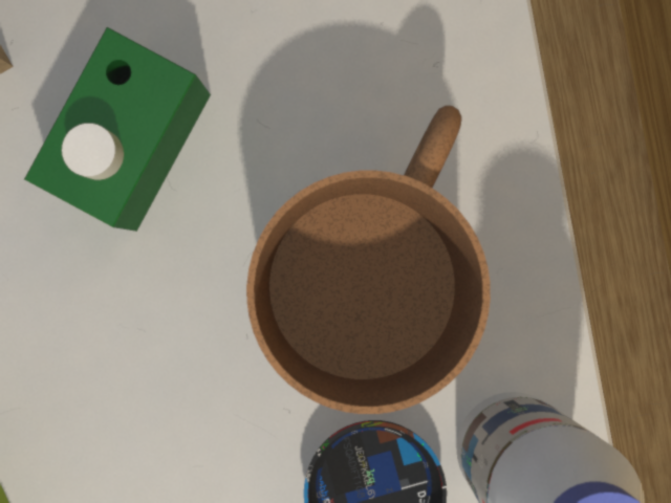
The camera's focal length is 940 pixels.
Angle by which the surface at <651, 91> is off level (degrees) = 90
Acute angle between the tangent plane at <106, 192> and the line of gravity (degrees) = 90
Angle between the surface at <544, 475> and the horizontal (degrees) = 69
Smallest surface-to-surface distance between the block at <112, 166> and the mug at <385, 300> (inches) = 2
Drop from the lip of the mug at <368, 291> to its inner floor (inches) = 3
